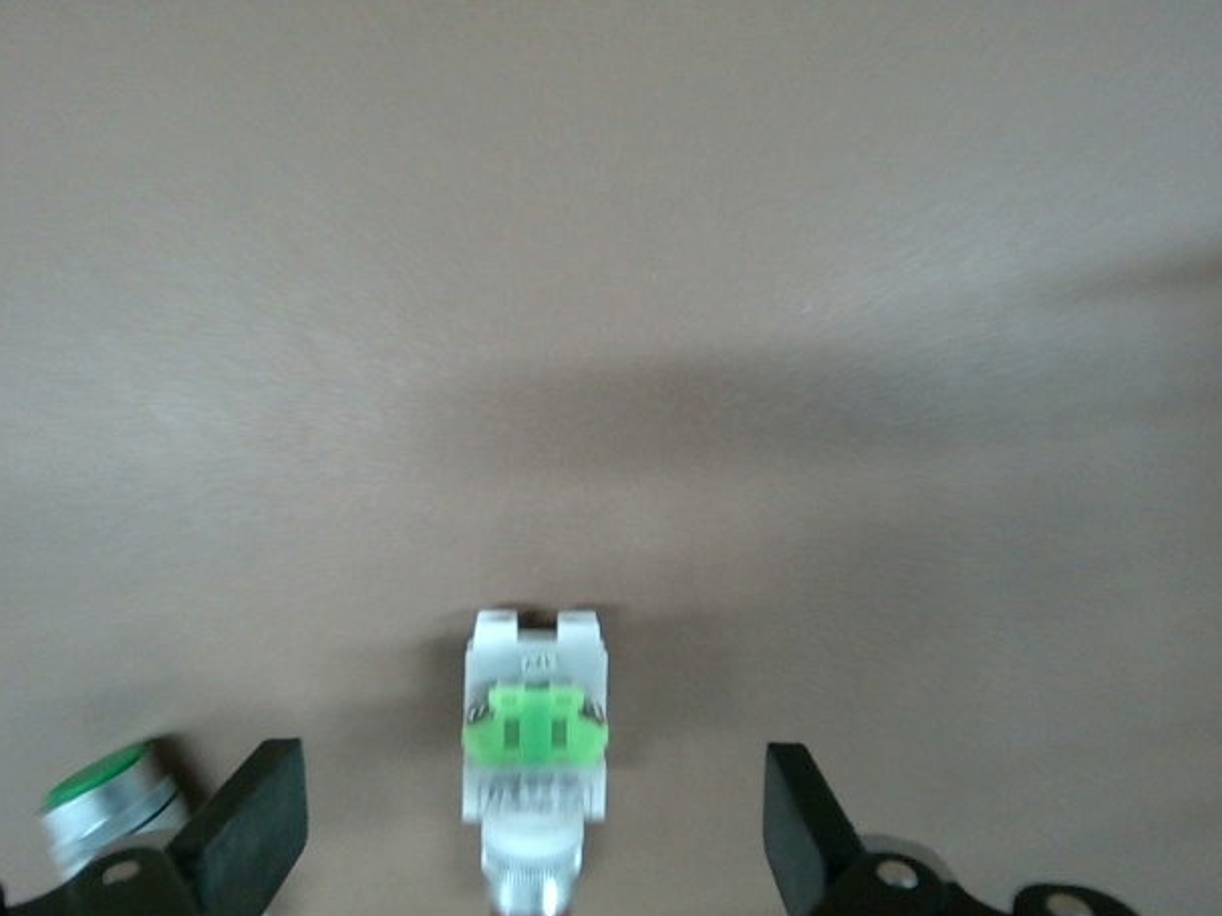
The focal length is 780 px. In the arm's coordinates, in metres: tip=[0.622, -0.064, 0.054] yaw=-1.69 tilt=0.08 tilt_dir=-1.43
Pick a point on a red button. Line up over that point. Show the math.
Red button: at (528, 749)
Going straight down, the gripper lands at: (533, 733)
Gap right in the picture ≈ -0.002 m
Gap up in the picture ≈ -0.004 m
Picture right, in the arm's axes = (cos(yaw), sin(yaw)) = (cos(-1.69), sin(-1.69)) = (-0.119, -0.993)
Picture up, in the arm's axes = (-sin(yaw), cos(yaw)) = (0.993, -0.119)
Move = gap right × picture right + gap up × picture up = -0.002 × (-0.119, -0.993) + (-0.004) × (0.993, -0.119) = (-0.004, 0.002) m
Goal = tip + move = (0.622, -0.064) + (-0.004, 0.002) = (0.618, -0.062) m
Length of the move = √((-0.004)² + 0.002²) = 0.004 m
Lined up before moving (within 0.02 m)? 0.004 < 0.02, so yes
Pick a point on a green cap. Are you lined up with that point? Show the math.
Green cap: at (95, 780)
Going straight down, the gripper lands at: (533, 733)
Gap right in the picture ≈ -0.111 m
Gap up in the picture ≈ -0.010 m
Picture right, in the arm's axes = (cos(yaw), sin(yaw)) = (cos(-1.69), sin(-1.69)) = (-0.119, -0.993)
Picture up, in the arm's axes = (-sin(yaw), cos(yaw)) = (0.993, -0.119)
Move = gap right × picture right + gap up × picture up = -0.111 × (-0.119, -0.993) + (-0.010) × (0.993, -0.119) = (0.003, 0.111) m
Goal = tip + move = (0.622, -0.064) + (0.003, 0.111) = (0.625, 0.047) m
Length of the move = √(0.003² + 0.111²) = 0.111 m
Lined up (within 0.02 m)? 0.111 ≥ 0.02, so no
